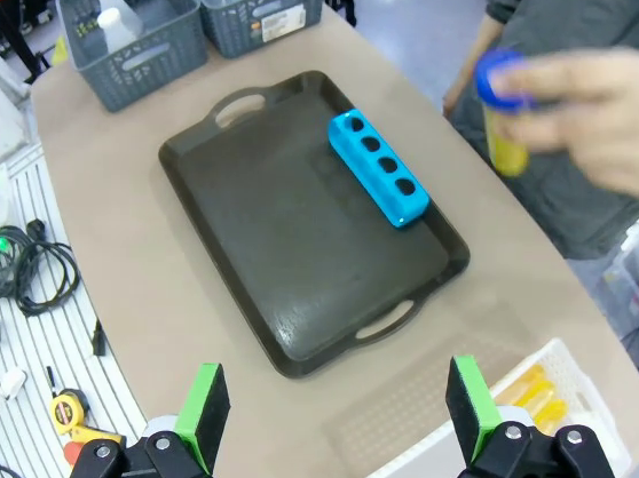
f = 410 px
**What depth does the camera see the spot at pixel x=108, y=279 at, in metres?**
0.53

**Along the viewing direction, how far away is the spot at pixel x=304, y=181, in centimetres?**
58

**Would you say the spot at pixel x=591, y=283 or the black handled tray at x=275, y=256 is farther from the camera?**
spot at pixel x=591, y=283

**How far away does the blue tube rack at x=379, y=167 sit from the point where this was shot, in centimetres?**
54

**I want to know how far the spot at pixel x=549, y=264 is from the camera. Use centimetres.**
53

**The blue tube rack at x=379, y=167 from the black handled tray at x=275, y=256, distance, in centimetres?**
18

